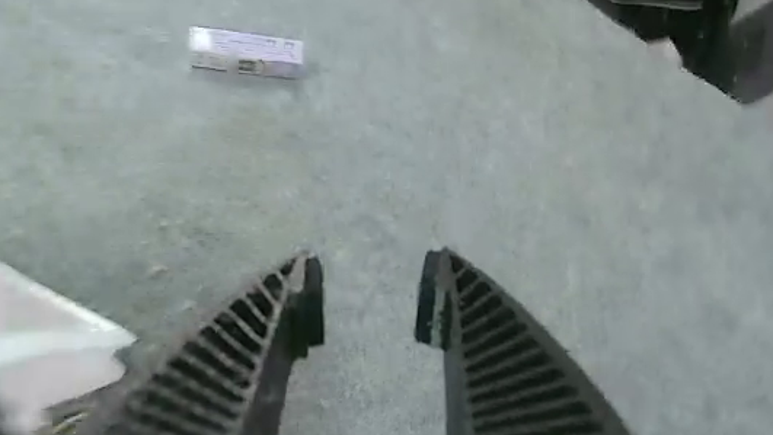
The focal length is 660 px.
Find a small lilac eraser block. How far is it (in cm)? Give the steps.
Pixel: (245, 54)
Edges: (188, 46), (303, 59)
Size in the image = √((303 − 188)² + (59 − 46)²) = 116 px
True size ≈ 6.2 cm
Distance = focal length × true size ÷ size in the image = 660 × 6.2 ÷ 116 = 35.3 cm
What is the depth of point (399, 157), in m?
0.370
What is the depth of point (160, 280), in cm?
30.8
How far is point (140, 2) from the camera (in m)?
0.363
